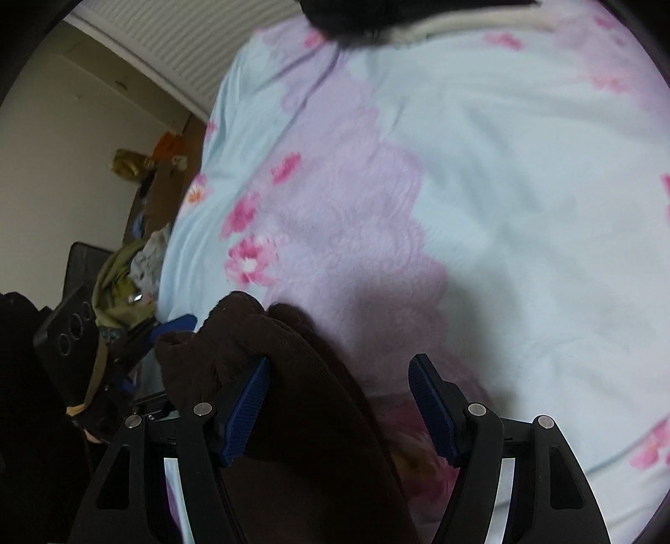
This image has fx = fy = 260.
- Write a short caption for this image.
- Robot gripper handling dark cloth on a bed
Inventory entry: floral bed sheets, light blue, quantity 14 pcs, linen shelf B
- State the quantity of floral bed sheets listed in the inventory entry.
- 14 pcs
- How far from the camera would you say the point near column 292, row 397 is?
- Around 4.2in
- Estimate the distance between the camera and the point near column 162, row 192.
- Around 50.9in
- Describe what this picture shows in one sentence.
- Black gripper jaws with blue pads are positioned around a dark brown piece of fabric on a bed covered in light blue and lilac bedding with pink flowers.
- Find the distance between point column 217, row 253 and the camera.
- Around 7.6in
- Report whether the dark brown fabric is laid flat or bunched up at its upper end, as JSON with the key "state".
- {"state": "bunched up"}
